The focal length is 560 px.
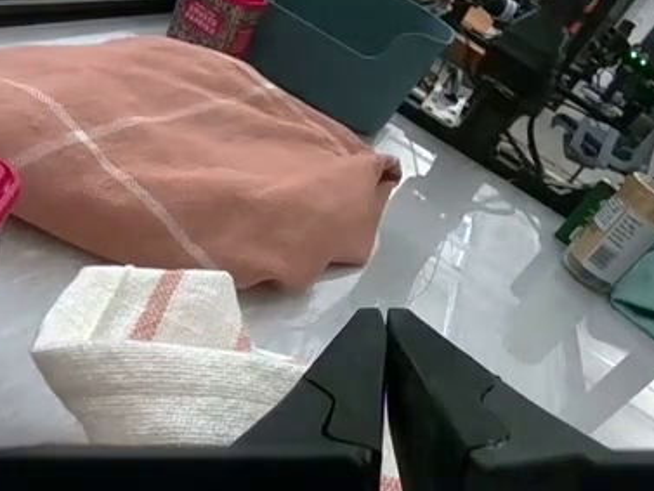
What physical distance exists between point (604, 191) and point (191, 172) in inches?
19.20

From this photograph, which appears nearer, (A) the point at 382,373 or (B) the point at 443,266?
(A) the point at 382,373

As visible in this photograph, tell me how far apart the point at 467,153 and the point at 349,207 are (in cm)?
42.8

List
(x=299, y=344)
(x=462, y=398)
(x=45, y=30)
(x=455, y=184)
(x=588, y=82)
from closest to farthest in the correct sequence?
(x=462, y=398)
(x=299, y=344)
(x=45, y=30)
(x=455, y=184)
(x=588, y=82)

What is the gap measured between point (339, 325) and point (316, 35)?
0.257m

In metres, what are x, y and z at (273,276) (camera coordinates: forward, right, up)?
(0.299, -0.028, -0.016)

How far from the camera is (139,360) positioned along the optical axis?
0.146 metres

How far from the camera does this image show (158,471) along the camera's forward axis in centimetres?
3.5

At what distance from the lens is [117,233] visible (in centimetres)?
25.3

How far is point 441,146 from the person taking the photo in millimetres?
715

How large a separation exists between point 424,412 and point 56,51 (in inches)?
13.24

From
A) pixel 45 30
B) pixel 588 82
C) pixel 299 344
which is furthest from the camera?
pixel 588 82

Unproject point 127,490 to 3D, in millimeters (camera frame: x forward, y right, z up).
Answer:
(35, -12, -15)

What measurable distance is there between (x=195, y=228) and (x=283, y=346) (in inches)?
3.10

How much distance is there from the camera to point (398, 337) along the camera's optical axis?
0.293ft

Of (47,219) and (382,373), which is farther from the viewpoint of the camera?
(47,219)

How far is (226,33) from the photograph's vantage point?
448 millimetres

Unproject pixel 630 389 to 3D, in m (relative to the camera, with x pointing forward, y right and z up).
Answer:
(0.450, 0.247, -0.117)

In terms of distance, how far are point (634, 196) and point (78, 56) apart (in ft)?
1.613

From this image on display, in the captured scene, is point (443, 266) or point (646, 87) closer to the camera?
point (443, 266)

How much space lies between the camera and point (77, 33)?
1.557ft

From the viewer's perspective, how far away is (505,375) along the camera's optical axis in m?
0.379

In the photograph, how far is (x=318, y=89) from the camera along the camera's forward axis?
489 mm
